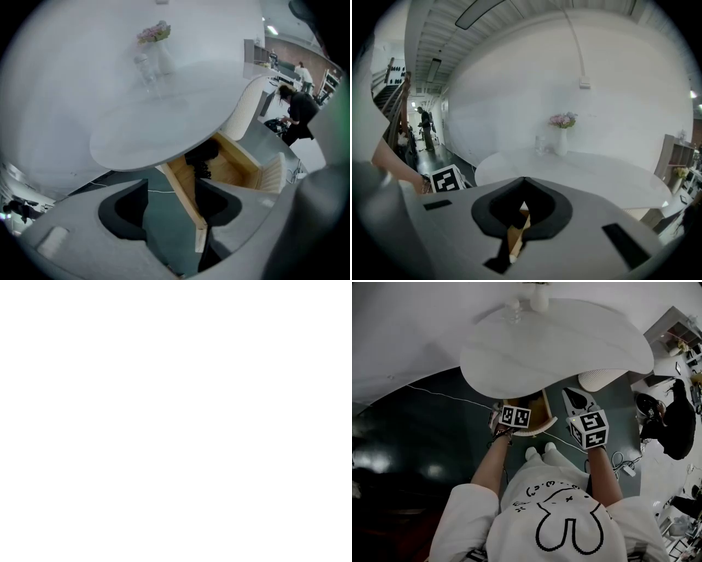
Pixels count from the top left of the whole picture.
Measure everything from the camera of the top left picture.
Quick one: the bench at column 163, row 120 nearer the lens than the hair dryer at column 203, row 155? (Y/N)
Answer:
Y.
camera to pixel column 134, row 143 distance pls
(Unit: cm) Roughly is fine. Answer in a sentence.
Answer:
From the viewpoint of this photo, pixel column 134, row 143 is 14 cm away.
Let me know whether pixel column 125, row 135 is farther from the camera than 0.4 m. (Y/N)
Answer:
N.
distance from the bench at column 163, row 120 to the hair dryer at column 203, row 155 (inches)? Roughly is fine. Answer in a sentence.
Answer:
The real-world distance between the bench at column 163, row 120 and the hair dryer at column 203, row 155 is approximately 8 in.
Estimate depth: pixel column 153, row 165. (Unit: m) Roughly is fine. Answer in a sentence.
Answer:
Looking through the camera, pixel column 153, row 165 is about 0.10 m away.
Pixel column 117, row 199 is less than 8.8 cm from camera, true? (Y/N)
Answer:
Y.
